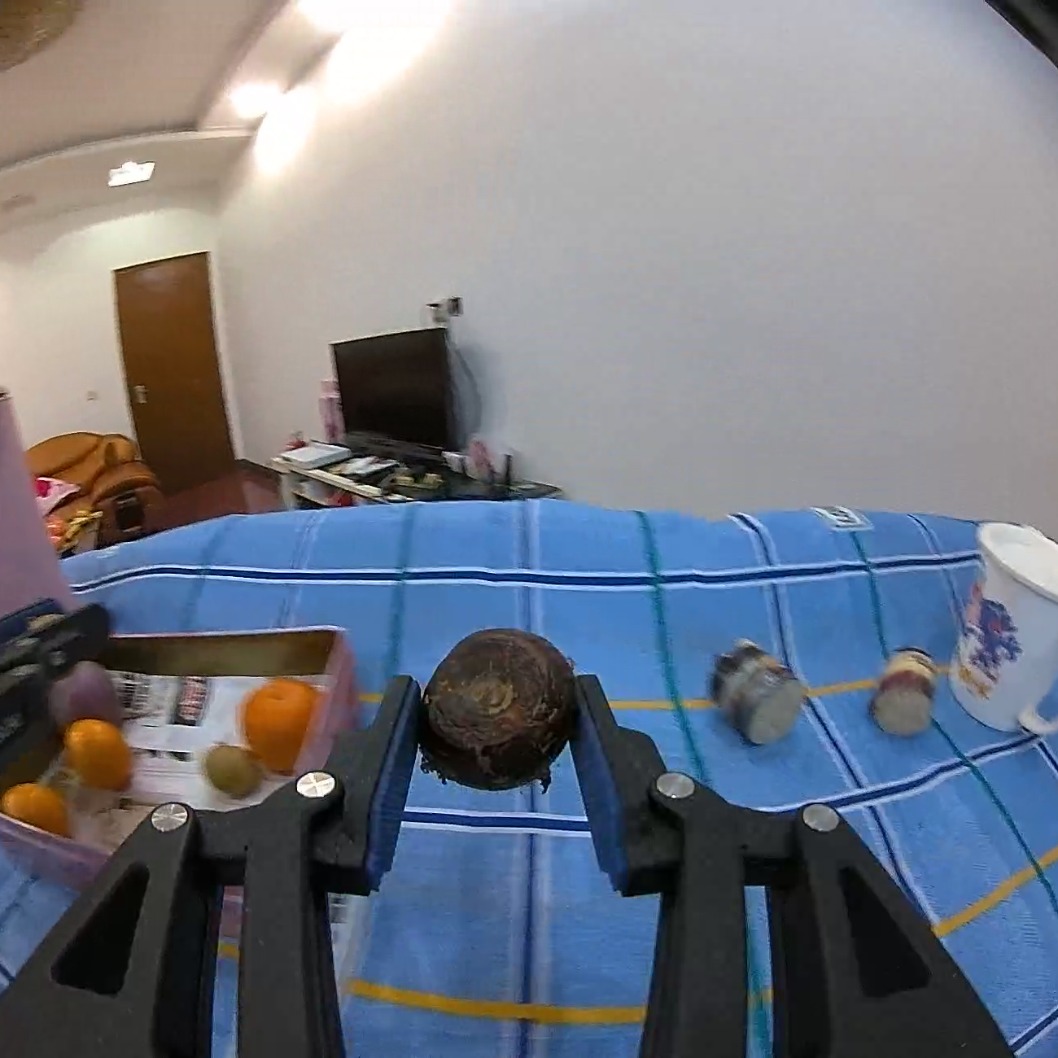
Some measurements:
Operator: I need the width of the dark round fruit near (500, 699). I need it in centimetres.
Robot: 3.5 centimetres.
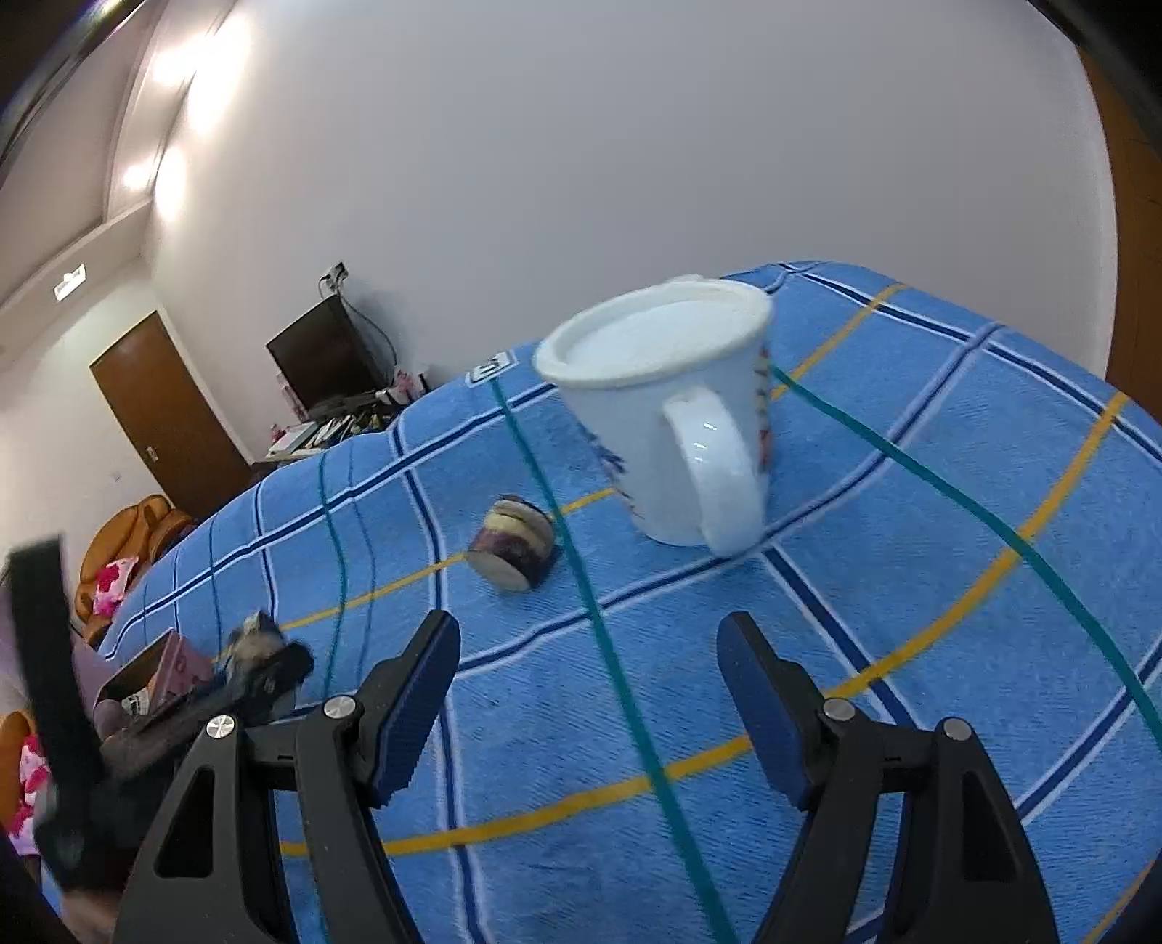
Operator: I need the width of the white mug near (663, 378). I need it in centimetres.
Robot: 7.5 centimetres.
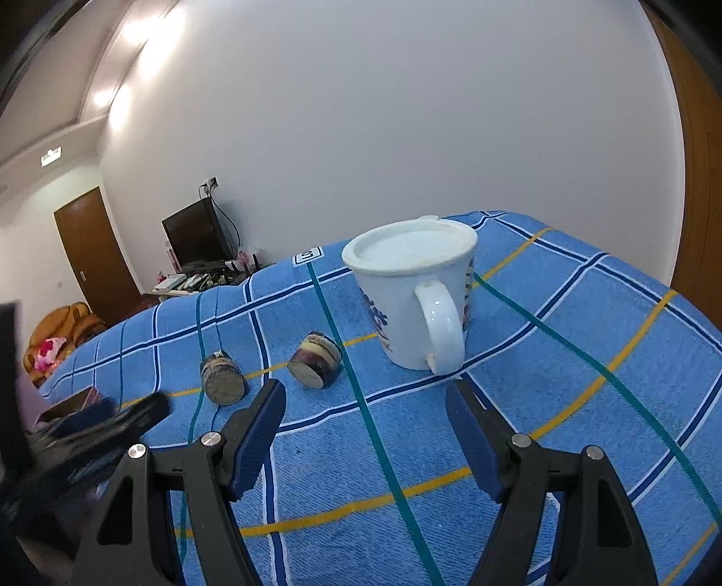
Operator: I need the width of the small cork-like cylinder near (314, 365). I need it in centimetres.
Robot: 3.8 centimetres.
